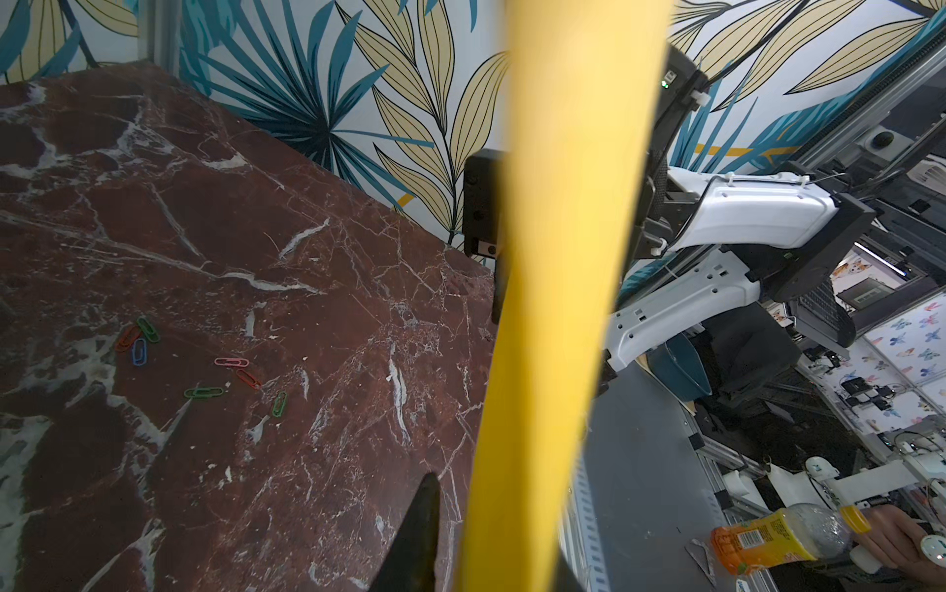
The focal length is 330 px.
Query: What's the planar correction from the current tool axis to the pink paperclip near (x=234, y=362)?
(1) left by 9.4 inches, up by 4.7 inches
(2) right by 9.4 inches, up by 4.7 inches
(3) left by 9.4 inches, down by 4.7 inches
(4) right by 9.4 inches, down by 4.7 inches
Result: (3) left by 9.4 inches, down by 4.7 inches
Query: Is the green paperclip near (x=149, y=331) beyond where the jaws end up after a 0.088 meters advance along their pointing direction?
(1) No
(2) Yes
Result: (2) Yes
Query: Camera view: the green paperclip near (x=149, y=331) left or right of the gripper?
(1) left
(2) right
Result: (1) left
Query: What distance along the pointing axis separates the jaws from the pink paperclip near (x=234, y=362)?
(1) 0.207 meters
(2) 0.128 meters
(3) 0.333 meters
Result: (1) 0.207 meters
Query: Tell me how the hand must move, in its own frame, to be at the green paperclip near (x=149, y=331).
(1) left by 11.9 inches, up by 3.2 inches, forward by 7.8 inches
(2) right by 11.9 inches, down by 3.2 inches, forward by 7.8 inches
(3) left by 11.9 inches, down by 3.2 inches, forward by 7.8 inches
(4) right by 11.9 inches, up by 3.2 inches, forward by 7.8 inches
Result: (3) left by 11.9 inches, down by 3.2 inches, forward by 7.8 inches
